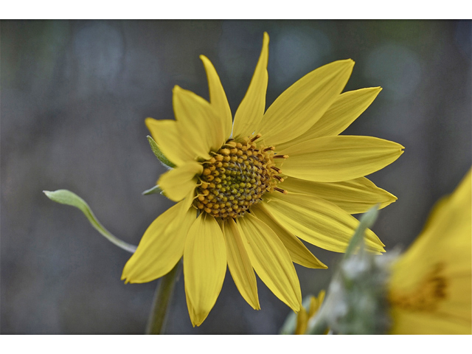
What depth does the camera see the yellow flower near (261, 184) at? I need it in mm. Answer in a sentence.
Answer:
The yellow flower near (261, 184) appears at a camera distance of 123 mm.
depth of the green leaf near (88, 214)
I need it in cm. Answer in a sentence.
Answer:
Along the camera's viewing axis, the green leaf near (88, 214) is 11.7 cm out.
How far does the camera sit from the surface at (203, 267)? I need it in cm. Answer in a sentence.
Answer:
From where the picture was taken, the surface at (203, 267) is about 11.4 cm away.
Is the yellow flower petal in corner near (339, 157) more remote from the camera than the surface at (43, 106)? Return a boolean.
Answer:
false
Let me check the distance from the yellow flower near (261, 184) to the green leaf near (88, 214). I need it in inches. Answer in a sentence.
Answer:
Taking depth into account, the yellow flower near (261, 184) and the green leaf near (88, 214) are 1.6 in apart.
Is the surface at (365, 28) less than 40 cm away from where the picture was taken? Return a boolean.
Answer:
true
